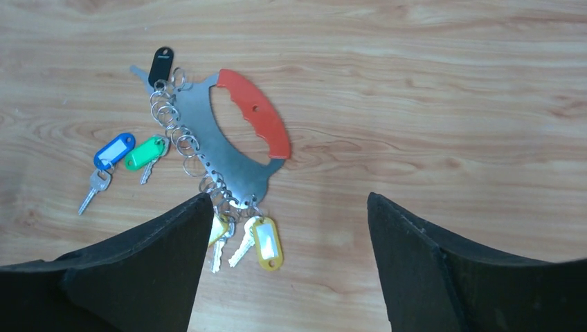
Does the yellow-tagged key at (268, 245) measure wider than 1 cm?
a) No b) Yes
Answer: b
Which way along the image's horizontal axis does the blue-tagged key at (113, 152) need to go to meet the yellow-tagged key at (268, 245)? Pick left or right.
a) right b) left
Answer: a
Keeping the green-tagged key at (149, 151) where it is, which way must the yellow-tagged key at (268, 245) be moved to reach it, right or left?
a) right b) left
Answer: b
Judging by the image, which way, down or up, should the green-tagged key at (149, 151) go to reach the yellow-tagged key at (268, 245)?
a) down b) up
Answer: a
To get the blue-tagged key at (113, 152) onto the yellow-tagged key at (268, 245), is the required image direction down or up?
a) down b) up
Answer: a
